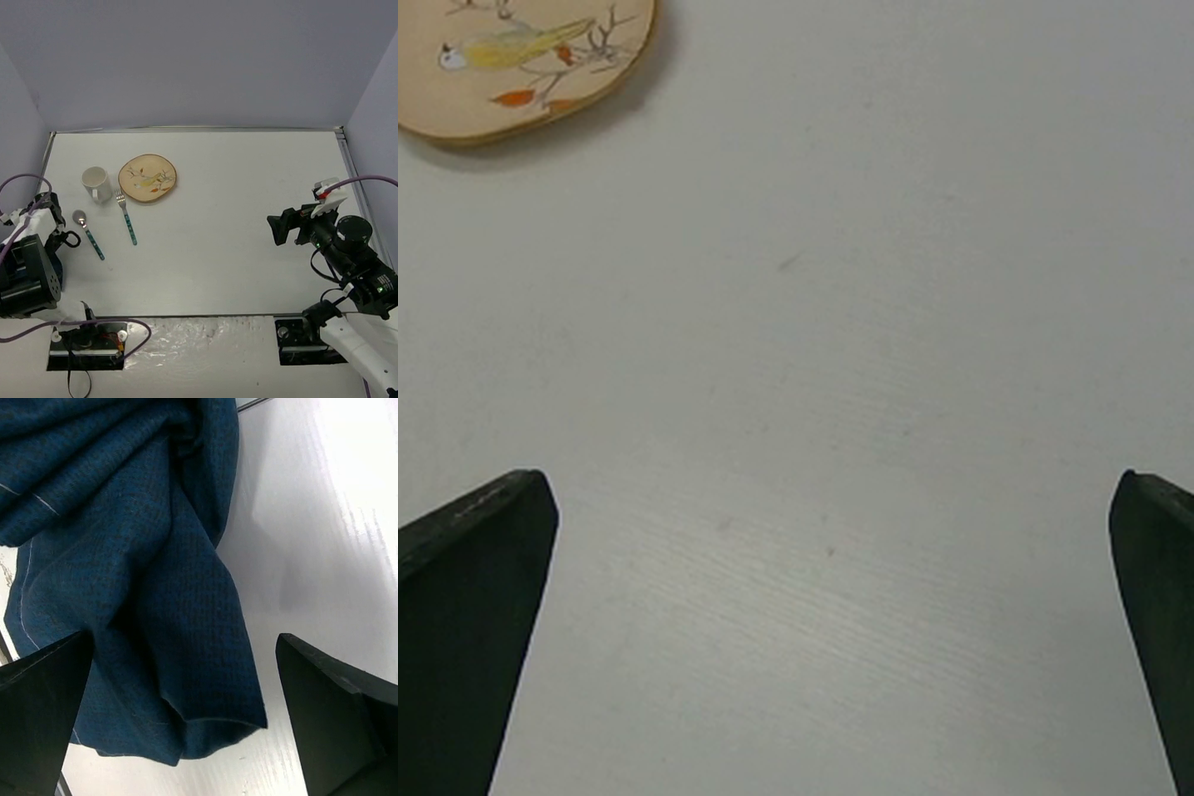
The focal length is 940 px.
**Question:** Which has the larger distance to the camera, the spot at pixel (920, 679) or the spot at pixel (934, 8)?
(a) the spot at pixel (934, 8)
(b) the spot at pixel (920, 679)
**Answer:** a

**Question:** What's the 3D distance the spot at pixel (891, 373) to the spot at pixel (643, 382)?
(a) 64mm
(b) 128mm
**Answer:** b

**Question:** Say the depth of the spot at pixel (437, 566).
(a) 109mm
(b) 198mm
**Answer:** a

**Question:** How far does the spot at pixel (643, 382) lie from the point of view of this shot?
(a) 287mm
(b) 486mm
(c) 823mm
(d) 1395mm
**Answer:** b

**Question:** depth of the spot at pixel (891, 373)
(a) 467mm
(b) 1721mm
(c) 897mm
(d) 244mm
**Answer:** a

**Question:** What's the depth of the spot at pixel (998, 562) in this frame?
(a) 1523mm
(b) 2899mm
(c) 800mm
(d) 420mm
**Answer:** d

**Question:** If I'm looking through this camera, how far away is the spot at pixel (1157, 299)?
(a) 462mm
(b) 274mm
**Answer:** a

